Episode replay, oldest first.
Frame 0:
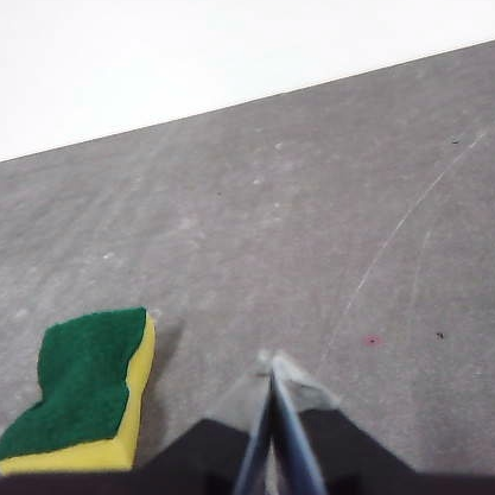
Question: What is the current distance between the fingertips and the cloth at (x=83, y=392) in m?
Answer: 0.184

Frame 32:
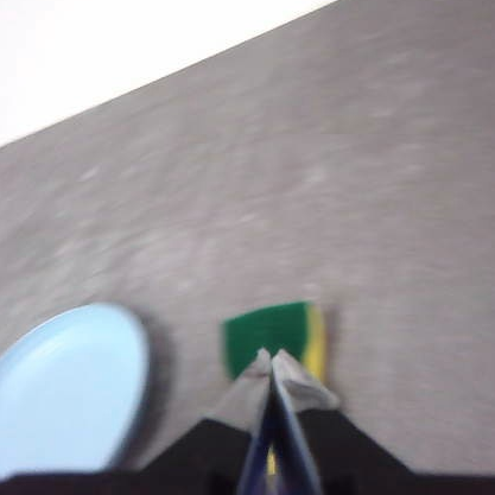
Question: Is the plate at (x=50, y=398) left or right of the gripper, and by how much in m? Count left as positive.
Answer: 0.189

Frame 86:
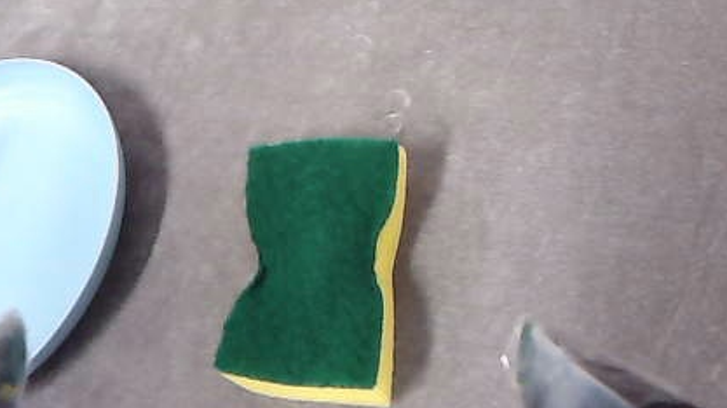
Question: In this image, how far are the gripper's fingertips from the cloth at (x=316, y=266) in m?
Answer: 0.171

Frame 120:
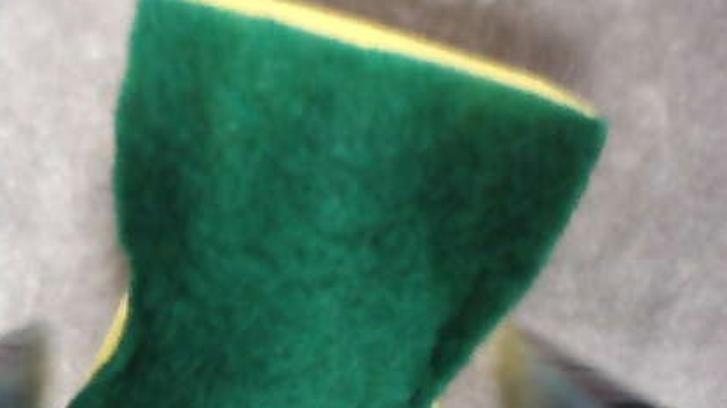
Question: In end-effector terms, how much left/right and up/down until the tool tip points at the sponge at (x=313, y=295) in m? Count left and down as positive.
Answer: -0.006, -0.018

